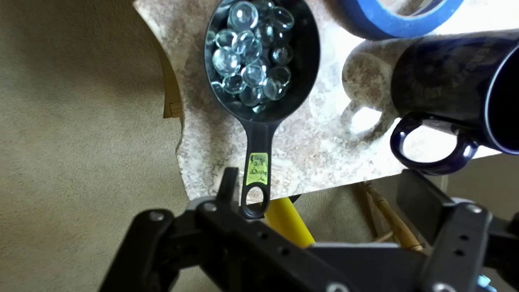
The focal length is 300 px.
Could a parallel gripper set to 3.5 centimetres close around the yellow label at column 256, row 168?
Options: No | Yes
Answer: Yes
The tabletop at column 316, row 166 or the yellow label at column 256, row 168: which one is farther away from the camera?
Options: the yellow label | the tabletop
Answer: the tabletop
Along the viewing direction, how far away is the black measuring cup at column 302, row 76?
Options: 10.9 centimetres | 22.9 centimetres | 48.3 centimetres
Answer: 22.9 centimetres
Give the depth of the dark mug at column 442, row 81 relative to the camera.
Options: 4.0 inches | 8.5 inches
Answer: 8.5 inches
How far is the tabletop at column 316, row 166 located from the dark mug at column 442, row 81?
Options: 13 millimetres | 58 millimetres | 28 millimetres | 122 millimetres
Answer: 122 millimetres
